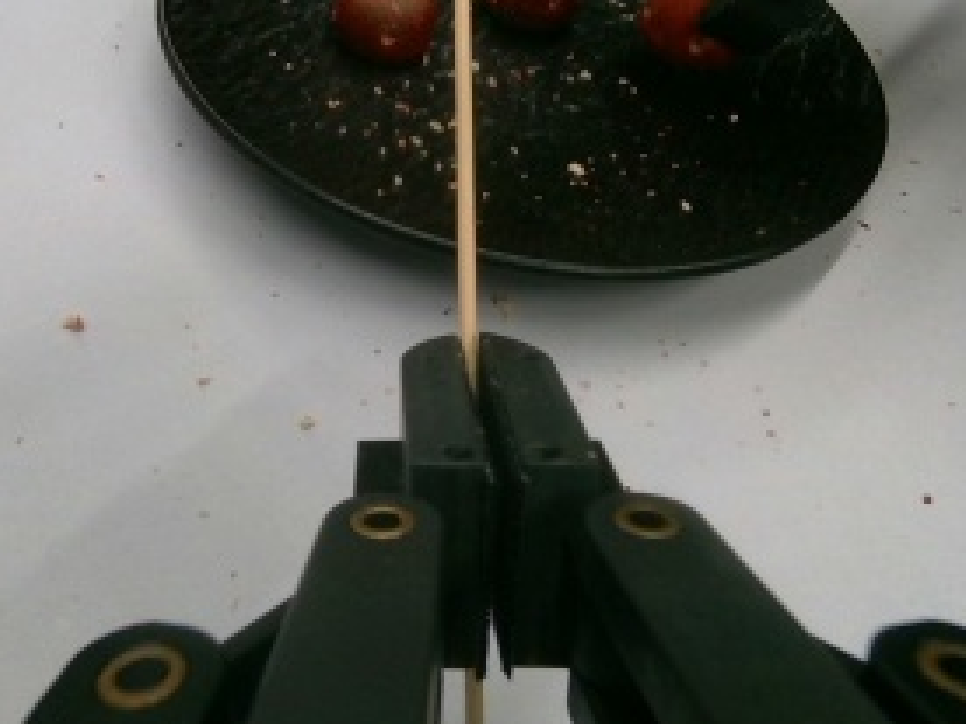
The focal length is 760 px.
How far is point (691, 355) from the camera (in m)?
0.181
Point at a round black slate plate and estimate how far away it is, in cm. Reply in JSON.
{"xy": [663, 173], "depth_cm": 20.1}
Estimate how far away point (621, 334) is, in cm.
18.2
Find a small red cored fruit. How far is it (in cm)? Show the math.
Position in the image: (383, 15)
Opposite edges: (334, 12), (439, 12)
Span in the image = 439 - 334 = 105 px
Physical span ≈ 3.0 cm
Distance = focal length · physical span / span in the image = 760 · 3.0 / 105 = 21.7 cm
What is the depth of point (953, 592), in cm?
15.1
